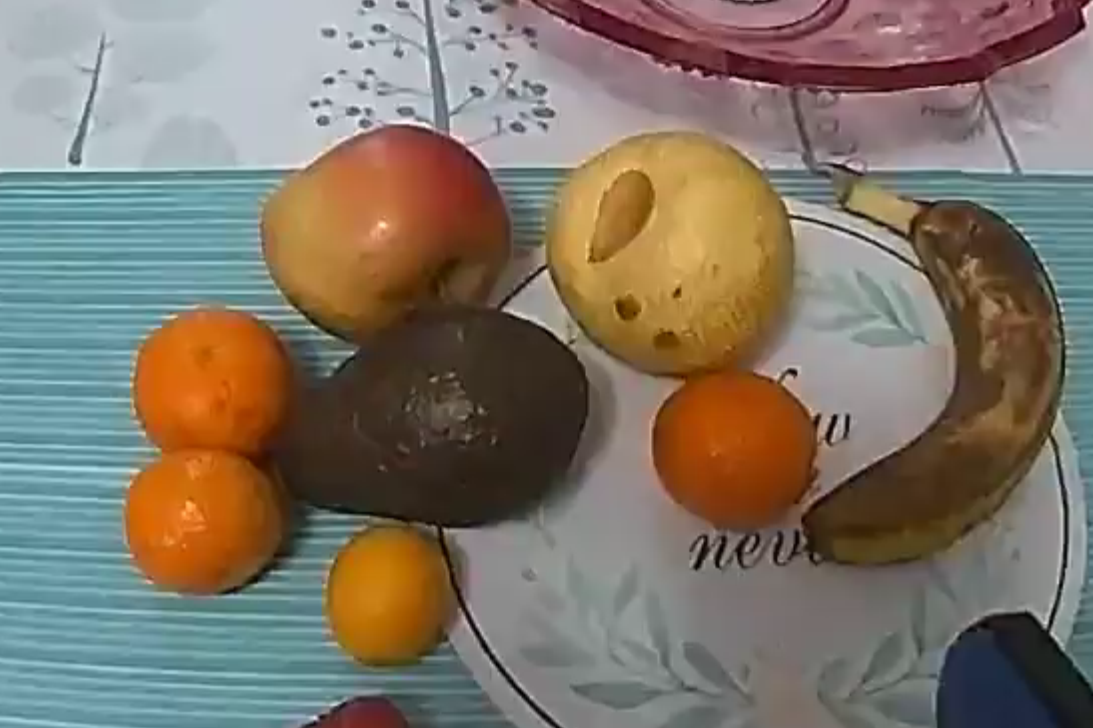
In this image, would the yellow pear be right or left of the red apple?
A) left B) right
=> B) right
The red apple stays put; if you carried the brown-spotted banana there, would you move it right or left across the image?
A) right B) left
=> B) left
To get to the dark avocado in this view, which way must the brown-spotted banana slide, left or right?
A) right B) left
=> B) left
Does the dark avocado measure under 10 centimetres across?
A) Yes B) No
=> A) Yes
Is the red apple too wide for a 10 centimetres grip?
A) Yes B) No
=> B) No
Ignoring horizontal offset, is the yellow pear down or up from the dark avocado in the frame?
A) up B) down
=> A) up
